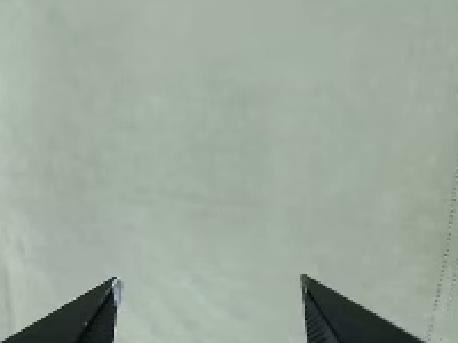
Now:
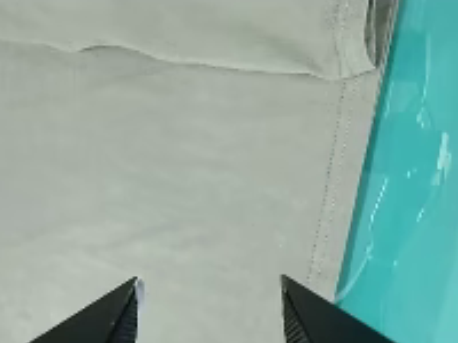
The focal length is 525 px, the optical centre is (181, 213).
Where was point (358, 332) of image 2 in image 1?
on the gripper
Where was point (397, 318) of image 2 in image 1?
out of view
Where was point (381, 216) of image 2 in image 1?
out of view
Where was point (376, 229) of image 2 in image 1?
out of view
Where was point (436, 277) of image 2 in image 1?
out of view
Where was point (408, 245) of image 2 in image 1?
out of view
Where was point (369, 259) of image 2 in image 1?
out of view
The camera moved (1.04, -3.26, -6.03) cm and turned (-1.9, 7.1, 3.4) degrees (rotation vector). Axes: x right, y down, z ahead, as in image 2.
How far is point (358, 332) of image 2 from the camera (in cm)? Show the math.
Match in image 1: it moves with the camera, so can't triangulate
Estimated depth: about 12.2 cm
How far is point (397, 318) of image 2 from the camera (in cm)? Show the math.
Match in image 1: out of view, so can't triangulate
Estimated depth: about 33.5 cm
